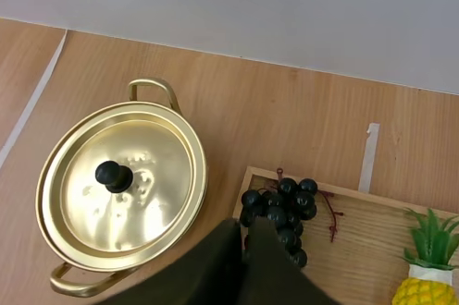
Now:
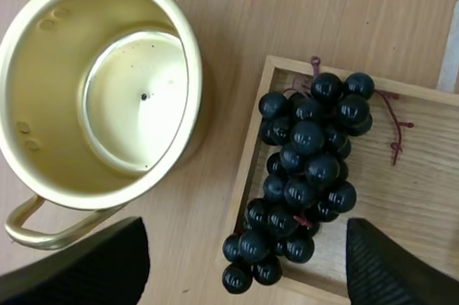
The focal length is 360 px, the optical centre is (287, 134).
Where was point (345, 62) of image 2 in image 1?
[299, 172]
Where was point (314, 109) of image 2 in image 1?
[279, 200]
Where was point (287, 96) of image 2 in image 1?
[261, 193]
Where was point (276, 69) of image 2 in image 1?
[253, 175]
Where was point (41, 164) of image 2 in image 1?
[74, 237]
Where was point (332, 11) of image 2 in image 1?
[290, 140]
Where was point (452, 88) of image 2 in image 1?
[367, 191]
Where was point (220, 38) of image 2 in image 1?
[213, 153]
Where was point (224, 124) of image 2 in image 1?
[211, 214]
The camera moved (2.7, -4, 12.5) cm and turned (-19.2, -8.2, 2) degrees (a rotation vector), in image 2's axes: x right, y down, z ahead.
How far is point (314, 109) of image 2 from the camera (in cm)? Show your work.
Same point in image 1: (279, 200)
Lens distortion: small
Without the rotation = (279, 200) rotated by (19.2, 8.2, -2) degrees = (331, 77)
Parallax in y = 77 − 109 = -32 px
Pixels from centre = 77 − 134 = -57 px
Depth = (focal length × move down − pixels from centre × move ahead) / parallax = (360 × (-4) − (-57) × 12.5) / (-32) = (-1440 − (-712.5)) / (-32) = -727.5 / (-32) = 22.7 cm
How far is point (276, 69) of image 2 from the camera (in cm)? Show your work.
Same point in image 1: (253, 175)
Lens distortion: small
Without the rotation = (253, 175) rotated by (19.2, 8.2, -2) degrees = (304, 53)
Parallax in x = 304 − 276 = 28 px
Pixels from centre = 304 − 287 = 17 px
Depth = (focal length × move right − pixels from centre × move ahead) / parallax = (360 × 2.7 − 17 × 12.5) / 28 = (972 − 212.5) / 28 = 759.5 / 28 = 27.1 cm
